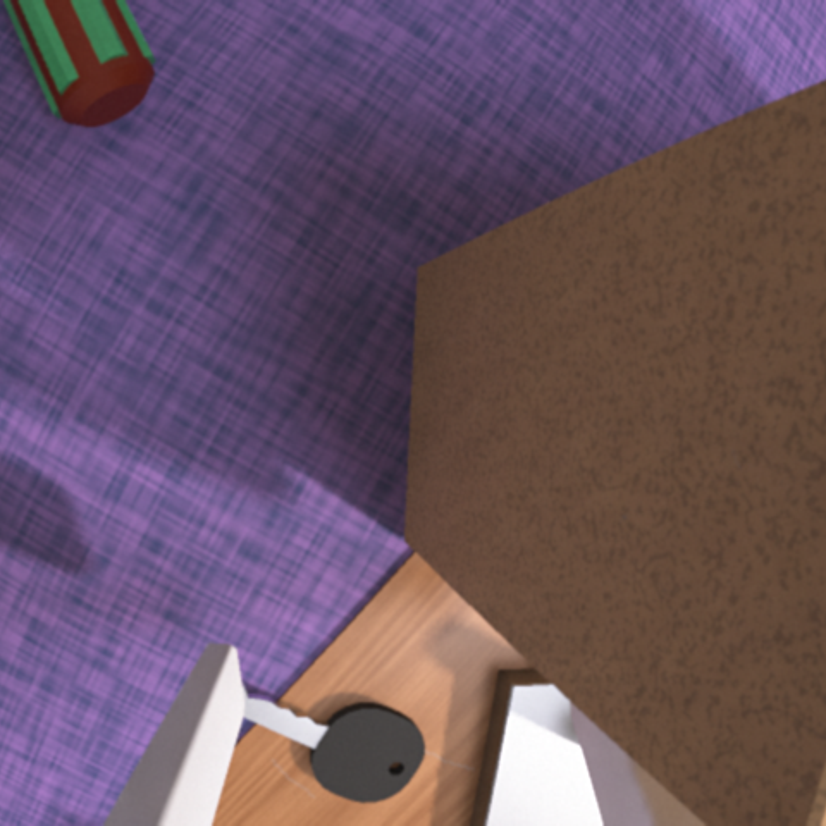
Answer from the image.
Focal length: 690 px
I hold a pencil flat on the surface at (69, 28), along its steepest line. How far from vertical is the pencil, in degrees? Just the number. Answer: 82
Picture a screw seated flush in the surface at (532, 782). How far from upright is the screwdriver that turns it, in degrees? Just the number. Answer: 0
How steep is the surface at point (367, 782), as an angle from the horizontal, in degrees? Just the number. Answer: 0
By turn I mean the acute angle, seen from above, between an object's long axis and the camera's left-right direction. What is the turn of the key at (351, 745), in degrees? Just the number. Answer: 33
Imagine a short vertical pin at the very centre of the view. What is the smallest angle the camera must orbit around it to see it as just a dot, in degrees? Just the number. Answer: 15
